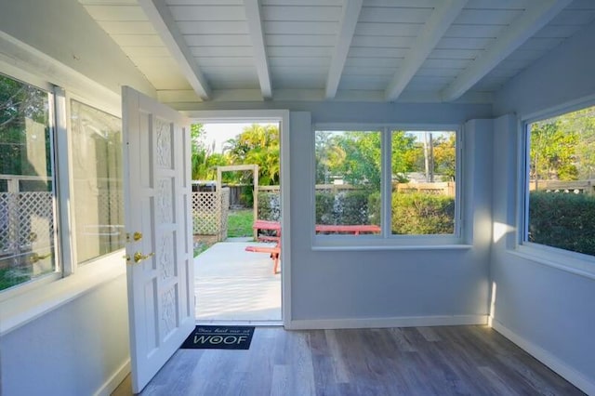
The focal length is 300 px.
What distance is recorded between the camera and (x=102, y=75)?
6.61 ft

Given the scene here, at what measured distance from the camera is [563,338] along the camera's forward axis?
213 centimetres

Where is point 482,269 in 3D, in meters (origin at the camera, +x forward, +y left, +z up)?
(2.89, -1.78, -0.69)

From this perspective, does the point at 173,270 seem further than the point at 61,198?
Yes

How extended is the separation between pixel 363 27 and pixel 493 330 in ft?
9.39

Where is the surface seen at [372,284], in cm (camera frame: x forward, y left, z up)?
(284, -71, -82)

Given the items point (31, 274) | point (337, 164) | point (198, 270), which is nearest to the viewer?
point (31, 274)

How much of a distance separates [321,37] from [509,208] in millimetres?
2182

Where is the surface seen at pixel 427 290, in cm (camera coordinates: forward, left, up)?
(287, -124, -89)

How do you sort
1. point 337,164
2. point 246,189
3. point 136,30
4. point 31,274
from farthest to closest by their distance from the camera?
1. point 246,189
2. point 337,164
3. point 136,30
4. point 31,274

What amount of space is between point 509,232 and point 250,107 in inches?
103

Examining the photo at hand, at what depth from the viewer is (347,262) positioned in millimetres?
2816

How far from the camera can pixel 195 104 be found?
277 centimetres

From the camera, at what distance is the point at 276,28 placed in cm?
200

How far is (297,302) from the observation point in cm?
281

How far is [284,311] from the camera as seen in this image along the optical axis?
2.82 meters

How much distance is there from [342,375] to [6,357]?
1.87 metres

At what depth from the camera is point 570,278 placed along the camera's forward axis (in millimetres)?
2086

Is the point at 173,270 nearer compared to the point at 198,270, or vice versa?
the point at 173,270

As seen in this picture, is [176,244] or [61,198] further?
[176,244]

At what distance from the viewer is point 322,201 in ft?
9.64

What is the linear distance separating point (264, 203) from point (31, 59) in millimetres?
6238

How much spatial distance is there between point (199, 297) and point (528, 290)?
10.9 feet
